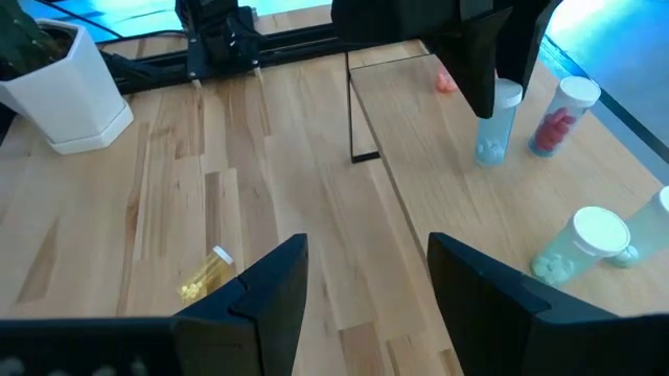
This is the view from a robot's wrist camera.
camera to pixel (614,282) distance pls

about 22.0 centimetres

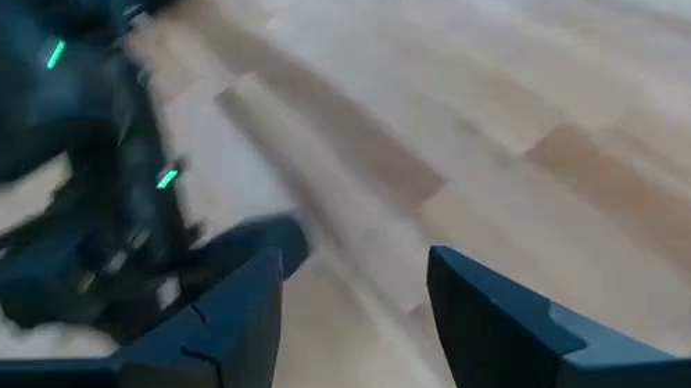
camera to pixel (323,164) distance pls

about 34.1 centimetres

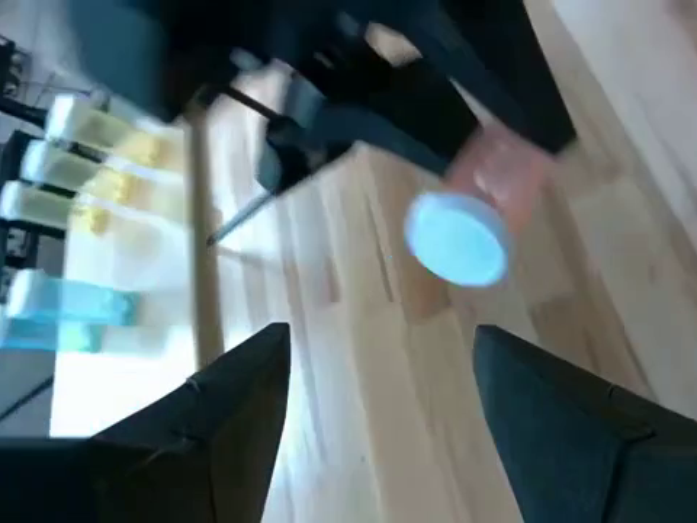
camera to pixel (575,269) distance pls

about 25.7 centimetres

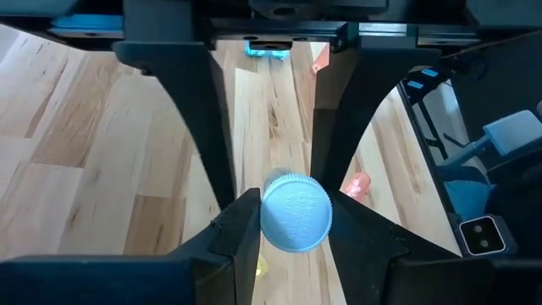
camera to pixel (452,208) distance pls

about 39.7 centimetres

